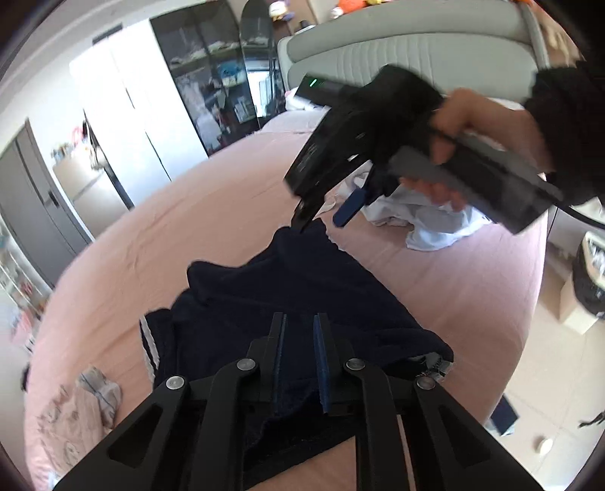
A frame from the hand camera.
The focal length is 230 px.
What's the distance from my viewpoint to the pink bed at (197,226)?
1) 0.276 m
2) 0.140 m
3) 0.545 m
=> 3) 0.545 m
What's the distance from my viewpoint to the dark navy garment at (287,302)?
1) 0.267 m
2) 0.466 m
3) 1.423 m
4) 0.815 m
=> 1) 0.267 m
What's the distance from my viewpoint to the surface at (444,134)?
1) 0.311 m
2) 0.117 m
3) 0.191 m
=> 2) 0.117 m
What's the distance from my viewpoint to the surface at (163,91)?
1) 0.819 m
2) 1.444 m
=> 2) 1.444 m
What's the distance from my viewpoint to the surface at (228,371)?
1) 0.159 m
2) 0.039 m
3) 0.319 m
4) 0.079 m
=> 4) 0.079 m
